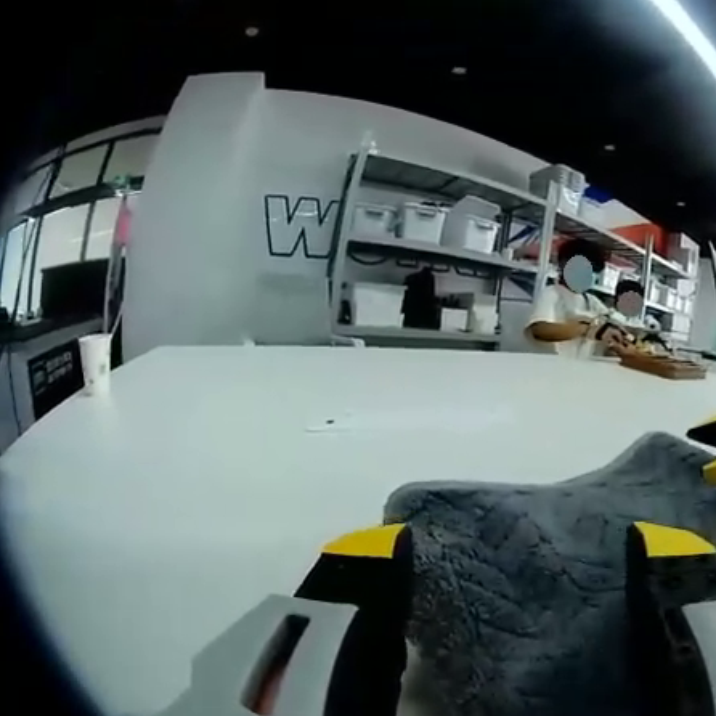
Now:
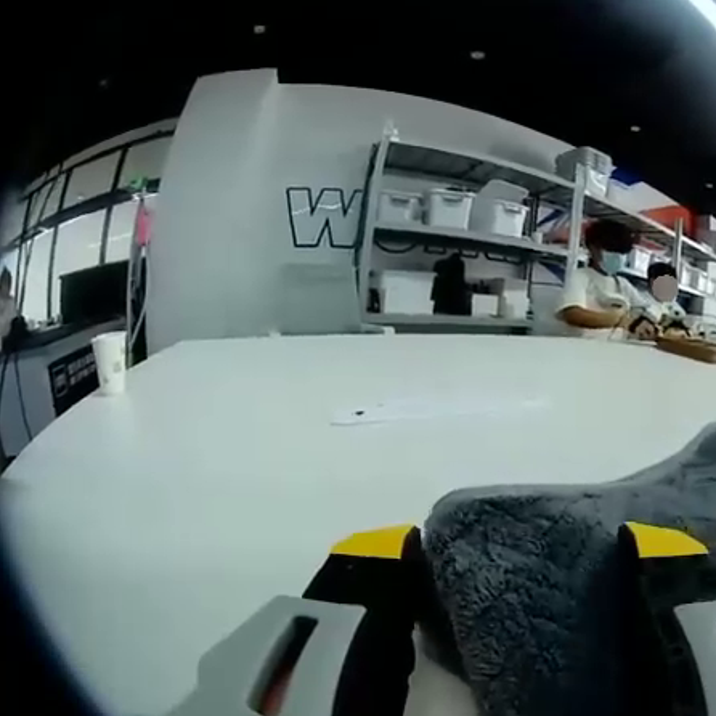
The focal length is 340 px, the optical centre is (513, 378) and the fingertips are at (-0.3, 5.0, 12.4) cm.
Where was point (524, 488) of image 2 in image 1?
[463, 484]
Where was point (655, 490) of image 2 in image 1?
[587, 491]
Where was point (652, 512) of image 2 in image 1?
[579, 510]
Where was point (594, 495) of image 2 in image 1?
[526, 492]
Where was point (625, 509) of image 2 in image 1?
[555, 506]
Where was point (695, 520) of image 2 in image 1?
[622, 518]
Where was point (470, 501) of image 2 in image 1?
[419, 491]
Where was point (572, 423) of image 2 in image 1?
[530, 436]
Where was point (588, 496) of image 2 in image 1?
[520, 493]
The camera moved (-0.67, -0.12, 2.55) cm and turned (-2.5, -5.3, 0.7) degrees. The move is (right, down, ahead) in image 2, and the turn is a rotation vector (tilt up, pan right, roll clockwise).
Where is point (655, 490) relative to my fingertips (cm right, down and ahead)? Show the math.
In image 1: (587, 491)
Lens distortion: too large to triangulate
Depth by eye ≈ 16.3 cm
Right of the camera ≈ 7.6 cm
Down from the camera ≈ 6.0 cm
From the fingertips = (right, down, depth) − fingertips = (7.6, 6.0, 16.3) − (-0.3, 5.0, 12.4) = (7.9, 1.0, 3.9) cm
If I closed now, would that point be between the fingertips? no
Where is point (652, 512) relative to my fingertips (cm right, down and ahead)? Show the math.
In image 1: (579, 510)
Lens distortion: too large to triangulate
Depth by eye ≈ 14.0 cm
Right of the camera ≈ 6.5 cm
Down from the camera ≈ 6.3 cm
From the fingertips = (right, down, depth) − fingertips = (6.5, 6.3, 14.0) − (-0.3, 5.0, 12.4) = (6.8, 1.3, 1.6) cm
If I closed now, would that point be between the fingertips? no
